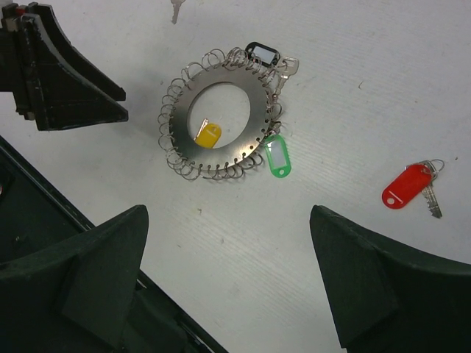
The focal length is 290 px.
A horizontal scan of the image sees the green tag at pixel (275, 146) before the red-tagged key at pixel (414, 179). At which edge, right or left, does the scan finish? Answer: right
From the camera's view, which of right or left makes the statement 'the red-tagged key at pixel (414, 179) lies to the ___ of the yellow key at pixel (210, 134)' true? Answer: right
